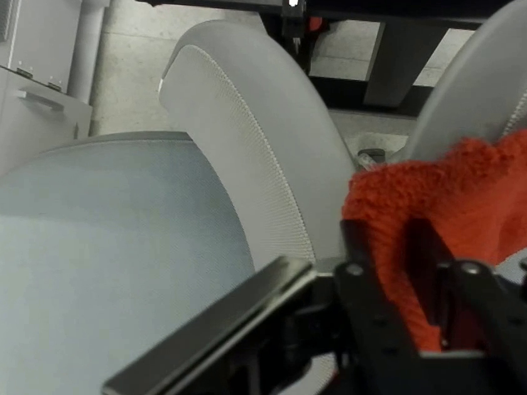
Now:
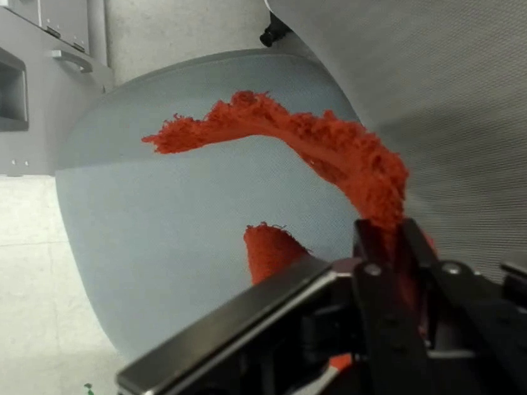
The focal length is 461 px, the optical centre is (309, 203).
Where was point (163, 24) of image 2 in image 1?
[153, 71]
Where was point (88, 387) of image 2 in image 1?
out of view
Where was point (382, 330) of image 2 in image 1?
on the gripper
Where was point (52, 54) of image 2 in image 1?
[17, 94]
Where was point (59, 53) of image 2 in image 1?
[24, 94]
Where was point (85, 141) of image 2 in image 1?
[13, 190]
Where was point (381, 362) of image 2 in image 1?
on the gripper
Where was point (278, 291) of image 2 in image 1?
on the gripper
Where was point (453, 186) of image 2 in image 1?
hidden
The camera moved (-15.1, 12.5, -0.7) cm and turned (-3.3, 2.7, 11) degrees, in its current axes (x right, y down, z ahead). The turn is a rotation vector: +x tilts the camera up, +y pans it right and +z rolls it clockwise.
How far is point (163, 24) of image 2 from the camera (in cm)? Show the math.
Same point in image 1: (153, 71)
Lens distortion: small
With the camera's turn undone = (153, 71) rotated by (3.3, -2.7, -11) degrees = (100, 75)
Disparity in x = 100 - 163 = -63 px
Pixels from centre = 100 - 309 = -209 px
Depth = (focal length · move right - pixels from centre · move ahead) / disparity = (461 · (-15.1) - (-209) · (-0.7)) / (-63) = (-6961.1 - 146.3) / (-63) = -7107.4 / (-63) = 112.8 cm
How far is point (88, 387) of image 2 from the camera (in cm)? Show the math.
Same point in image 1: out of view, so can't triangulate
Depth ≈ 118.6 cm
